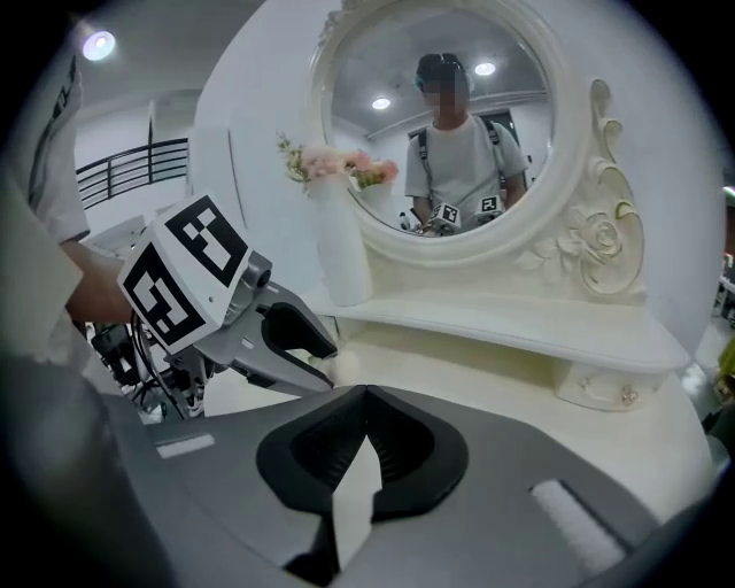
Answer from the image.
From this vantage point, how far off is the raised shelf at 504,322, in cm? 17.9 centimeters or so.
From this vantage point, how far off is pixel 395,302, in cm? 30.2 centimeters or so.
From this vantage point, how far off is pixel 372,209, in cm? 37.4 centimeters or so.
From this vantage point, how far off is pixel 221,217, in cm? 9.3 centimeters or so.
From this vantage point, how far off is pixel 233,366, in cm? 10.1 centimeters or so.
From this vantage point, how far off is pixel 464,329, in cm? 19.1 centimeters or so.
